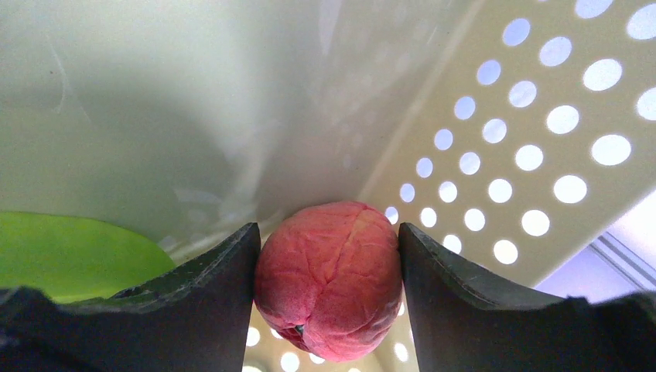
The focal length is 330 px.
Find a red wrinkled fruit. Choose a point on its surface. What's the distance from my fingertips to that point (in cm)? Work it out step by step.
Where the fingertips would meet: pixel (329, 225), depth ≈ 14.9 cm
Red wrinkled fruit: pixel (329, 286), depth ≈ 10.8 cm
Ahead = object depth - fingertip depth = 10.8 - 14.9 = -4.1 cm
Right of the fingertips ≈ 0.0 cm
Down from the fingertips ≈ 1.5 cm
Distance = sqrt(ahead^2 + right^2 + down^2) = sqrt((-4.1)^2 + 0.0^2 + 1.5^2) = 4.4 cm
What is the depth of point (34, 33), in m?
0.079
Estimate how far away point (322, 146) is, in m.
0.144
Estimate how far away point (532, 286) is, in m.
0.115
